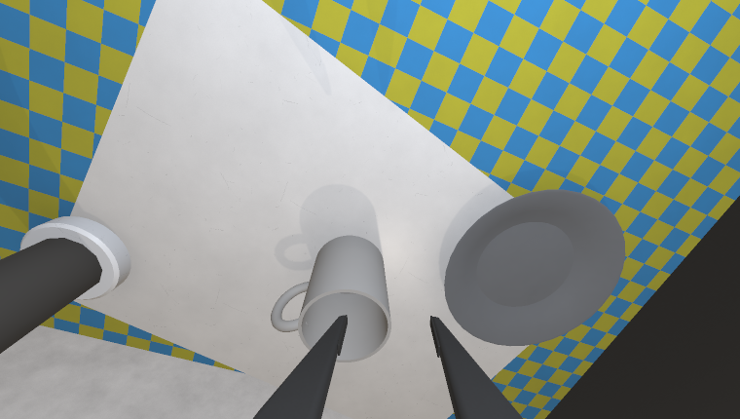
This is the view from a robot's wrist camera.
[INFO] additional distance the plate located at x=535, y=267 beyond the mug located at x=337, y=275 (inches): 3
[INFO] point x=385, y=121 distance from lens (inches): 11
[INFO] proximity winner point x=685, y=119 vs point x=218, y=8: point x=218, y=8
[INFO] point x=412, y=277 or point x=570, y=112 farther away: point x=412, y=277
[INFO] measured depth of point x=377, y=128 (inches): 11
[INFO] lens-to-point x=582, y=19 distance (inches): 10
